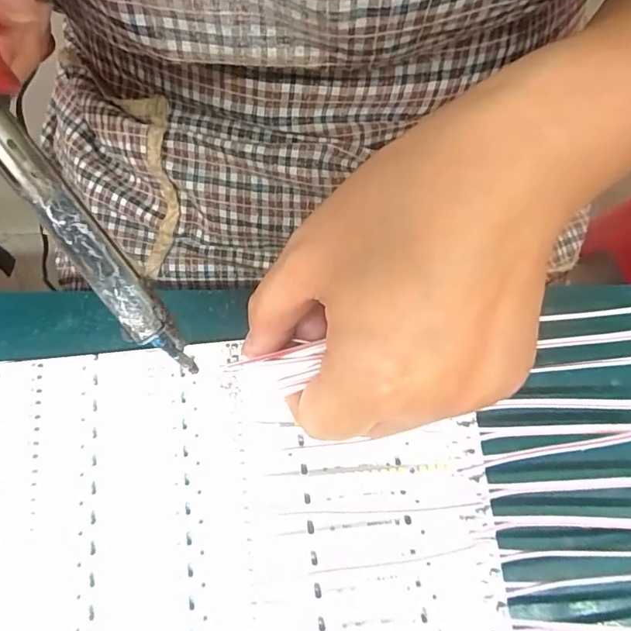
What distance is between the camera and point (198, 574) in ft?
0.61

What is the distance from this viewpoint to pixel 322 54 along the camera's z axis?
19.7 centimetres

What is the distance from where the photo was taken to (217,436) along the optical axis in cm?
20.0

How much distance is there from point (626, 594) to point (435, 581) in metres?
0.08

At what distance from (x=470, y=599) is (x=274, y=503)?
0.262 ft

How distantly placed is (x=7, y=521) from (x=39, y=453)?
1.08 inches

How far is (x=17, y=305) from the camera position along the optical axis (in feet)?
0.71

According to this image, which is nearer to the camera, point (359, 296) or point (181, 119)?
point (359, 296)

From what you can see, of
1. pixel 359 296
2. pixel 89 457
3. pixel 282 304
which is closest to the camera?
pixel 359 296

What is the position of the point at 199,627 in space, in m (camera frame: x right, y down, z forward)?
(-0.045, 0.116, 0.181)

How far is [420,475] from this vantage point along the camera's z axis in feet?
0.66

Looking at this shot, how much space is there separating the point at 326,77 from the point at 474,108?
107mm

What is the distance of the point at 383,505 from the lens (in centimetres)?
19.9

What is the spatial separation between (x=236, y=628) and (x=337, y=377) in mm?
111

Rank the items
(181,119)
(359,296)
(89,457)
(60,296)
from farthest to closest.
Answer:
(181,119) → (60,296) → (89,457) → (359,296)

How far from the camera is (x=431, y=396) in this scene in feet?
0.47

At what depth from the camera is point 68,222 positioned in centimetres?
14.2

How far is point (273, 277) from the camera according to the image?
0.557ft

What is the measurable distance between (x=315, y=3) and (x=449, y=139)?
2.86 inches

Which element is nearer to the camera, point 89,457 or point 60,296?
point 89,457

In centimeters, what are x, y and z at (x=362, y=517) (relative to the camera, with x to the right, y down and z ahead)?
(1.7, 7.9, 19.7)

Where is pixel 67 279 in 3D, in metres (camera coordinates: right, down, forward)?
(-0.190, -0.028, 0.347)

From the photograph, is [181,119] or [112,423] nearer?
[112,423]
